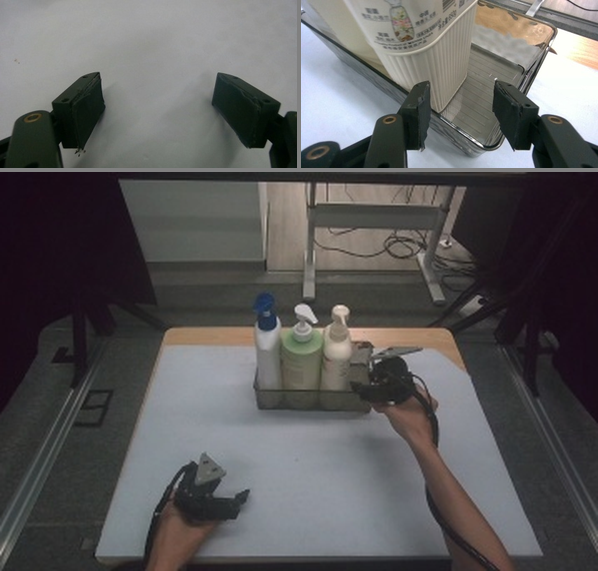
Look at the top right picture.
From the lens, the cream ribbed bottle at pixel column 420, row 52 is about 9 cm away.
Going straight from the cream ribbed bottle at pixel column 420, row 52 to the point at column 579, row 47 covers 31 cm.
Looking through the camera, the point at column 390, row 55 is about 9 cm away.
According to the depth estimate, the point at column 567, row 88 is 21 cm from the camera.
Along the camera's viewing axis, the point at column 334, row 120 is 19 cm out.
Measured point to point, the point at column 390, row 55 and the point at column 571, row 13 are 166 cm apart.
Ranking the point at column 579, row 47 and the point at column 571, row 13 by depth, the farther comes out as the point at column 571, row 13.
